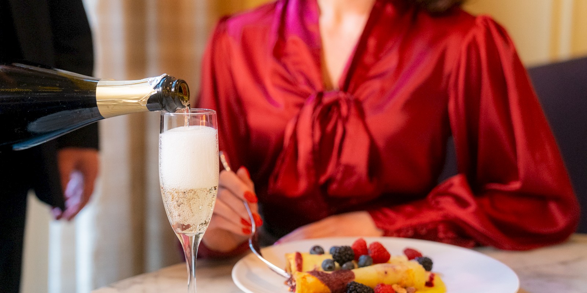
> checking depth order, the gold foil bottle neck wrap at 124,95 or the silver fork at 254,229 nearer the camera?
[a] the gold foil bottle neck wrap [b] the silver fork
a
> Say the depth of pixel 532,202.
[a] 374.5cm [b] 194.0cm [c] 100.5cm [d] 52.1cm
c
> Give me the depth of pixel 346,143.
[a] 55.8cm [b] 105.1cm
b
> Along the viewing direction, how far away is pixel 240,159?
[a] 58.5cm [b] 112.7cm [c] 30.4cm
b
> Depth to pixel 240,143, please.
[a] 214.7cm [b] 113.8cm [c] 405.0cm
b
